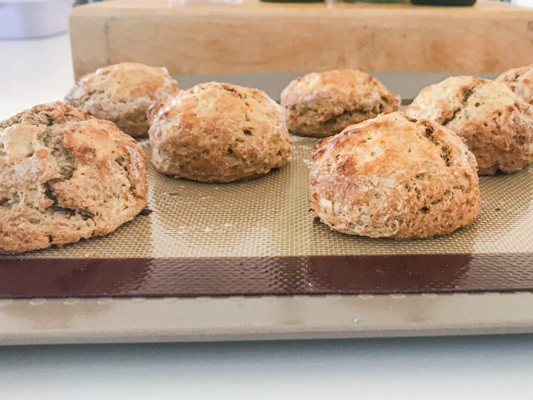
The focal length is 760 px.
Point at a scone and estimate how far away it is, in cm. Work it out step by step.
Position in the image: (394, 180)
Edge pixels: (310, 176), (477, 183)
Span in the image = sqrt((477 - 310)^2 + (183 - 176)^2) = 167 px
Physical span: about 7.2 cm
Depth = focal length * physical span / span in the image = 760 * 7.2 / 167 = 32.8 cm
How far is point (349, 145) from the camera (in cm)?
34.0
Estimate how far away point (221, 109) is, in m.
0.382
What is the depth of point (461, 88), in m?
0.393
